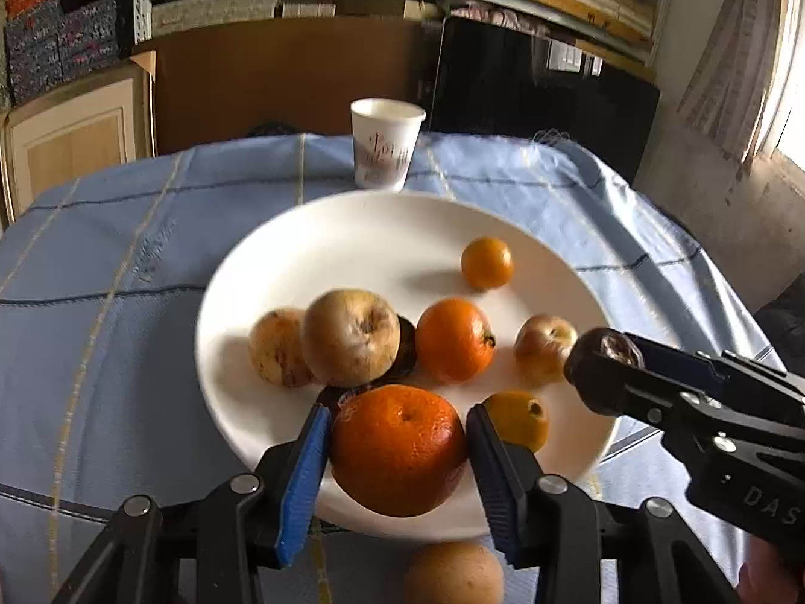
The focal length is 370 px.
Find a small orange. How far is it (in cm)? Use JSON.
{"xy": [487, 262], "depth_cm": 24.7}
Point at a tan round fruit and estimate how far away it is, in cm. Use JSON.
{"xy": [454, 586], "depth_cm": 11.6}
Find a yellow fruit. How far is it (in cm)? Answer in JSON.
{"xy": [517, 419], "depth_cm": 15.9}
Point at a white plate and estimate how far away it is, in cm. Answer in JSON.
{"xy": [282, 239], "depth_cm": 24.7}
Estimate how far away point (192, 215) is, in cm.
30.2
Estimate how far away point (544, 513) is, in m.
0.070
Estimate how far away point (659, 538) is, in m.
0.052
